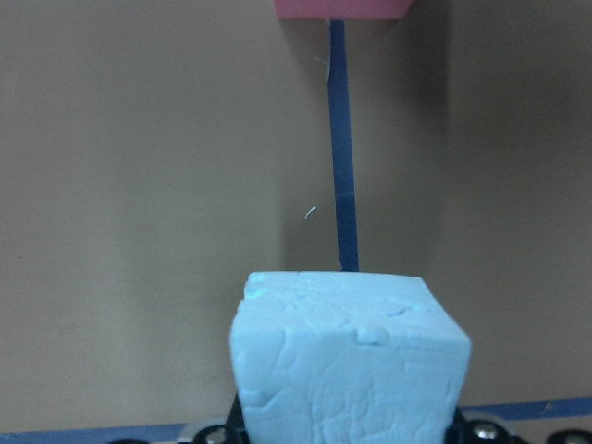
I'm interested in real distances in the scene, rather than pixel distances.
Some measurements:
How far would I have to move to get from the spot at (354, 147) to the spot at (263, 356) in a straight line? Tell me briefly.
roughly 134 millimetres
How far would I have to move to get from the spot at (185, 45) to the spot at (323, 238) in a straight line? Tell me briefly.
roughly 115 millimetres
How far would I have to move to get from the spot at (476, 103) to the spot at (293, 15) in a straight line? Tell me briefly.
roughly 97 millimetres
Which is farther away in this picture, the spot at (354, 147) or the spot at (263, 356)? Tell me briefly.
The spot at (354, 147) sits farther back.
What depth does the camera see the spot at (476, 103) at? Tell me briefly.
It's about 218 millimetres away.
